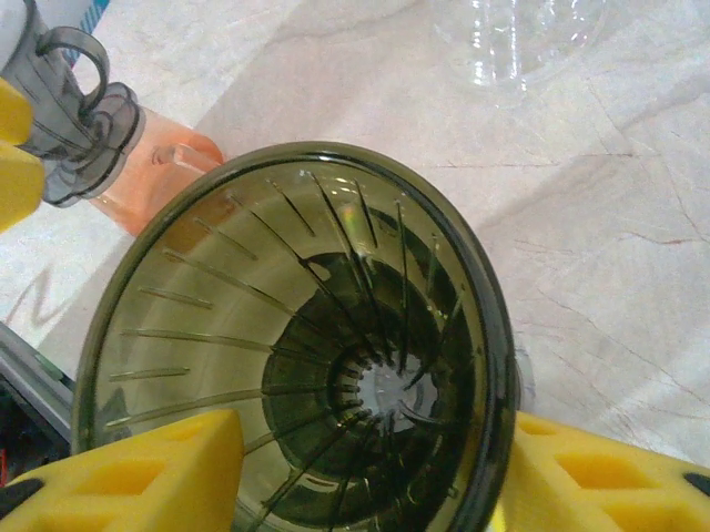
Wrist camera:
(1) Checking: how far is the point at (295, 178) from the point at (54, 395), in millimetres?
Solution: The distance is about 382 millimetres.
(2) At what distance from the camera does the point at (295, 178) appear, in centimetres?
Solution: The depth is 11.1 centimetres.
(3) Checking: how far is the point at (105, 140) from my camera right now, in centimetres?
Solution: I'd say 28.5 centimetres.
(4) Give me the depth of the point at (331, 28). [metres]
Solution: About 0.368 metres from the camera.
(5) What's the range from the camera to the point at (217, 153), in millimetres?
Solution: It's roughly 362 millimetres from the lens.
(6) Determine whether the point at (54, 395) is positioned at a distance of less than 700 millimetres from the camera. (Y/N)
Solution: Y
